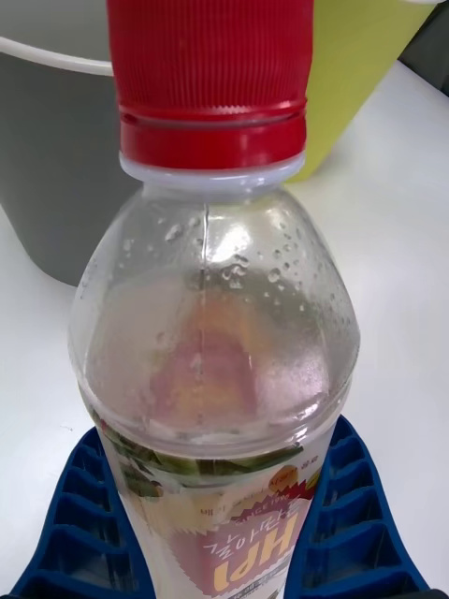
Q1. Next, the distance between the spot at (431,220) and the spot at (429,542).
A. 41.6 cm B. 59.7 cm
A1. A

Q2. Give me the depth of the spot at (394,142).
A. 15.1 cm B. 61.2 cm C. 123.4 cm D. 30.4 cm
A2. B

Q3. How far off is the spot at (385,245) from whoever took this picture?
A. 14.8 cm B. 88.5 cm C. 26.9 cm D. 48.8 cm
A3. D

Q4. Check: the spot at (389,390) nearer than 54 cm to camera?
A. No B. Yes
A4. B

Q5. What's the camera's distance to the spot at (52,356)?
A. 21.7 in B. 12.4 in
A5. B

